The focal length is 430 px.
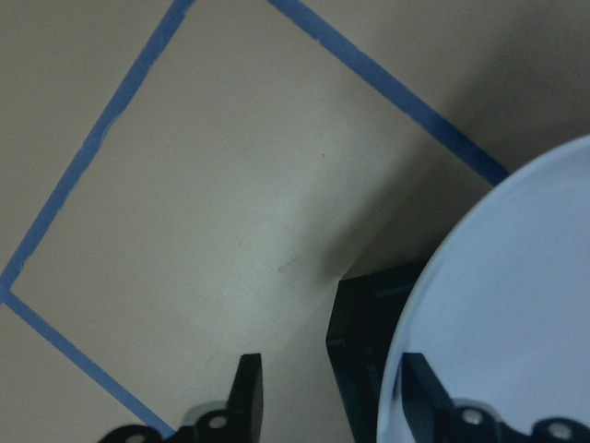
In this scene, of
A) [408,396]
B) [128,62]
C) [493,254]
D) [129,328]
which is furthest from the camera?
[129,328]

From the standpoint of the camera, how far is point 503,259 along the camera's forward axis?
170 mm

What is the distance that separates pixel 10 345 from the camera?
272mm

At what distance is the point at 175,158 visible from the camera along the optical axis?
233mm

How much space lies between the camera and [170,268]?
244mm

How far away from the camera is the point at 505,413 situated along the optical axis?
187 millimetres

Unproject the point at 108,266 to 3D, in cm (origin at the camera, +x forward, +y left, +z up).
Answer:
(25.0, 11.2, -2.7)

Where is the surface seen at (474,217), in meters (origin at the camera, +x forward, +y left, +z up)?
(0.160, -0.066, 0.001)

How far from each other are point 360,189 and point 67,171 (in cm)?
16.7

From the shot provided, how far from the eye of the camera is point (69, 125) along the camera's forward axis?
0.240 metres

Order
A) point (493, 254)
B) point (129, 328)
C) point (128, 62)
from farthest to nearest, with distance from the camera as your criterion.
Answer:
1. point (129, 328)
2. point (128, 62)
3. point (493, 254)

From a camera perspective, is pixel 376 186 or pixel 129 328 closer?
pixel 376 186

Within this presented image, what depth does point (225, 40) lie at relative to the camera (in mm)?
219

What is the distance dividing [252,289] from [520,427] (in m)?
0.144

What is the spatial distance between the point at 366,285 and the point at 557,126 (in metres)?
0.117

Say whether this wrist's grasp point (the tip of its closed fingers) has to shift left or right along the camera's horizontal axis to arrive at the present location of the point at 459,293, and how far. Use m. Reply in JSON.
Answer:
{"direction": "right", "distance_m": 0.052}

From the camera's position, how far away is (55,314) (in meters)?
0.262

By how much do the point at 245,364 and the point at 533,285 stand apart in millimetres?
121

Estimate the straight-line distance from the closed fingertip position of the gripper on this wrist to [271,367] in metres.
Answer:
0.093

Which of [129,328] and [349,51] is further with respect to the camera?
[129,328]

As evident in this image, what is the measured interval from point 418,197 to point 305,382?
12.2 cm

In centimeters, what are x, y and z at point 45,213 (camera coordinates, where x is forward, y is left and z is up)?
(25.2, 15.0, 0.4)

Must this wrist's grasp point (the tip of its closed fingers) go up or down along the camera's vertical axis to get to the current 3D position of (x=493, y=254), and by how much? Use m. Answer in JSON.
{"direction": "up", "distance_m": 0.045}

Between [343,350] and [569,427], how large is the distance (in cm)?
9.3

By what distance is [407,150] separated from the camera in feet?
0.698

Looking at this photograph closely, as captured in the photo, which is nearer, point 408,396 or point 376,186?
point 408,396

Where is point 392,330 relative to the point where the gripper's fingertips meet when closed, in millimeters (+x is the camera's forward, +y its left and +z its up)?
(28, -29, 10)
